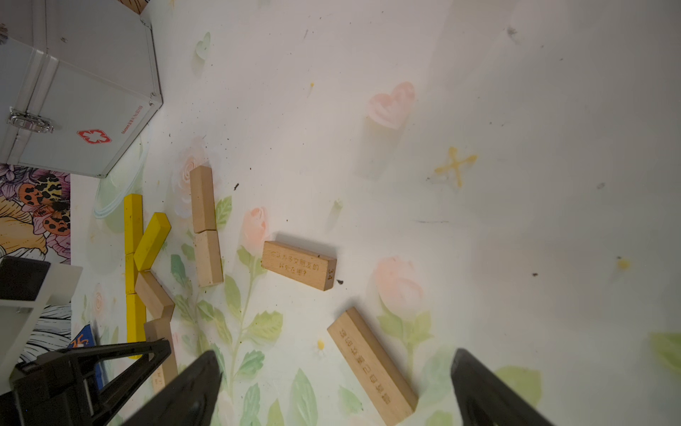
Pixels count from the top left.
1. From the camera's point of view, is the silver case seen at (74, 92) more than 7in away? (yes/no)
Yes.
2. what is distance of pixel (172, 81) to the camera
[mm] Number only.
362
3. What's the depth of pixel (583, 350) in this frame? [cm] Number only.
13.0
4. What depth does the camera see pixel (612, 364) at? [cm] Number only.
12.4
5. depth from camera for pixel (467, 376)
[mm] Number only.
82
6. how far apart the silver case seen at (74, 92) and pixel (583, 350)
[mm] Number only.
570
